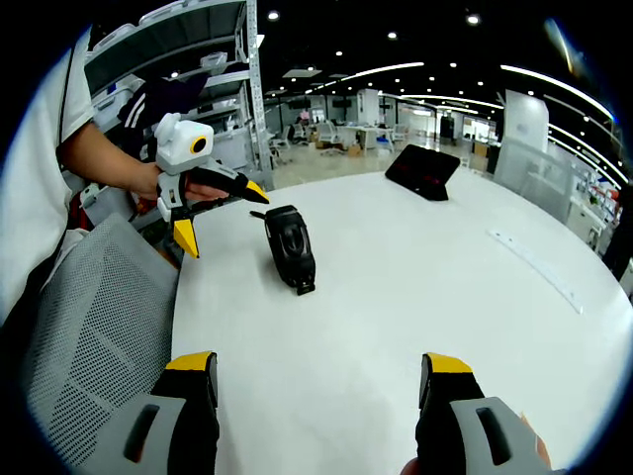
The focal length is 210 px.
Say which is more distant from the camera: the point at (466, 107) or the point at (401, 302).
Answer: In this photo, of the point at (466, 107) and the point at (401, 302), the more distant one is the point at (466, 107).
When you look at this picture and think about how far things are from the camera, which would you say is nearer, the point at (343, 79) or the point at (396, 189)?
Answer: Between the point at (343, 79) and the point at (396, 189), the one that comes first in depth is the point at (396, 189).
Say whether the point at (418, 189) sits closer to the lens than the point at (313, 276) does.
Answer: no
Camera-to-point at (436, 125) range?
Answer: Along the camera's viewing axis, the point at (436, 125) is 448.2 cm out.
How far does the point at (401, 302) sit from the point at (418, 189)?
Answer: The real-world distance between the point at (418, 189) and the point at (401, 302) is approximately 38.7 cm.
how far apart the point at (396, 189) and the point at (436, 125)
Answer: Straight-line distance, the point at (396, 189) to the point at (436, 125): 608.3 cm.
